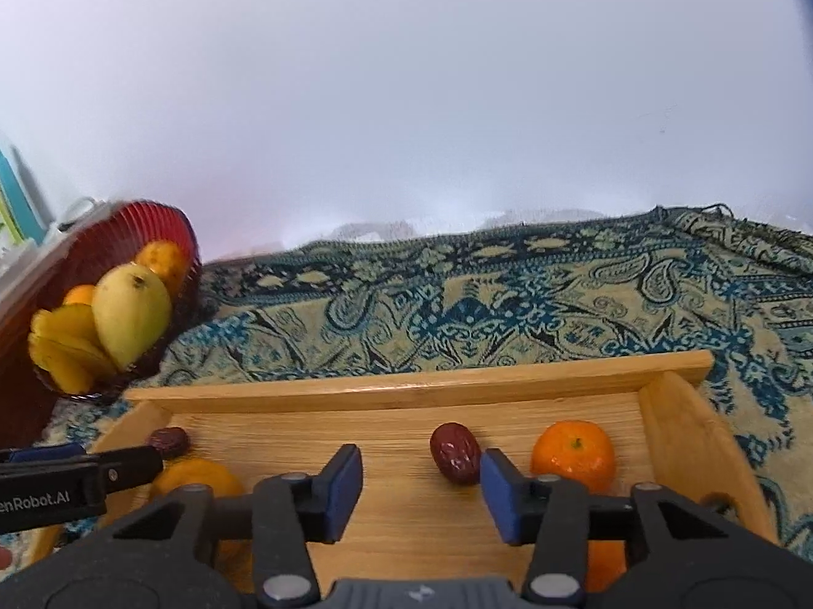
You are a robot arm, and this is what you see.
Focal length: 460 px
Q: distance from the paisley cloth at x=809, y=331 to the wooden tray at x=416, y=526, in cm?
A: 28.8cm.
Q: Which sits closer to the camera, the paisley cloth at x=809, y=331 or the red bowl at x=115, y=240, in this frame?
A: The paisley cloth.
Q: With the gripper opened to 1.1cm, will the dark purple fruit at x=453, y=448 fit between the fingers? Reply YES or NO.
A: NO.
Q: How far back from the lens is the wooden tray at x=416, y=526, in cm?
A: 19.8cm.
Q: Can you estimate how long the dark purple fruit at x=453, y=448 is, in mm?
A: 30mm.
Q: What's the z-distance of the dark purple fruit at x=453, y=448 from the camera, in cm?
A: 20.5cm.
